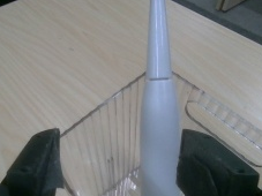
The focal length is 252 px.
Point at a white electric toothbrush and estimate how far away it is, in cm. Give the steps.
Pixel: (161, 165)
Opposite edges: (141, 130), (180, 130)
Size in pixels = 180 - 141 = 39 px
Physical size ≈ 2.3 cm
Depth = focal length × physical size / size in pixels = 252 × 2.3 / 39 = 14.9 cm
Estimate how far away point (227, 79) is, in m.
0.307
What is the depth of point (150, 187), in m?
0.148
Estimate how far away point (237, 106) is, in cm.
28.3
